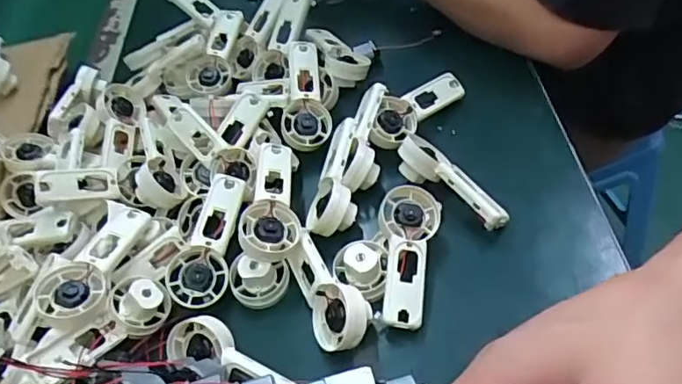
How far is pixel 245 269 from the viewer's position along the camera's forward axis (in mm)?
364

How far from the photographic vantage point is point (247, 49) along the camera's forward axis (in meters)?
0.51

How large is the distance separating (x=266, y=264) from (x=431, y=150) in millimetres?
144

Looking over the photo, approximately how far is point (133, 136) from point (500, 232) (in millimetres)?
305

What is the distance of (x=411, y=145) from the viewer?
39.6 centimetres

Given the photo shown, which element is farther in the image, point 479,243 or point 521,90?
point 521,90

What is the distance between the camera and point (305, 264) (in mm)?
365

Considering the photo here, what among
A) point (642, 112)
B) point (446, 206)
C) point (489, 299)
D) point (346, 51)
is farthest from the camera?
point (642, 112)

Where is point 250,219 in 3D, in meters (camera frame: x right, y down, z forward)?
(-0.060, 0.018, 0.368)

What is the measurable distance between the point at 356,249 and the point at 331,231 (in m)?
0.04

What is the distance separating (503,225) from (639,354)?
0.637ft

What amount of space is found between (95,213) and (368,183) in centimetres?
20.9

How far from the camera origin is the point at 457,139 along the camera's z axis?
1.433ft

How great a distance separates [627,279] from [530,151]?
21.3cm

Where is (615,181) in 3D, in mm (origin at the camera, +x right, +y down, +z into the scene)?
(399, -15, 804)

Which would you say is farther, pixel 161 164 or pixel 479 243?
pixel 161 164

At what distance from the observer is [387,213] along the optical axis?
1.248 ft

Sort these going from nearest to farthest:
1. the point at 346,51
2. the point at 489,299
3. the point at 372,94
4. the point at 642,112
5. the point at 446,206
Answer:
the point at 489,299 < the point at 446,206 < the point at 372,94 < the point at 346,51 < the point at 642,112

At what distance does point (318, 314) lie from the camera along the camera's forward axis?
0.35 meters

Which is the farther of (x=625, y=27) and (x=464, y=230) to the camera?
(x=625, y=27)

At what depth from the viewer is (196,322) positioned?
33.5 centimetres

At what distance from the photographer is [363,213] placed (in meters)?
0.43

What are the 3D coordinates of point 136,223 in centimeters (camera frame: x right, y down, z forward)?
(-14.2, 2.2, 38.6)
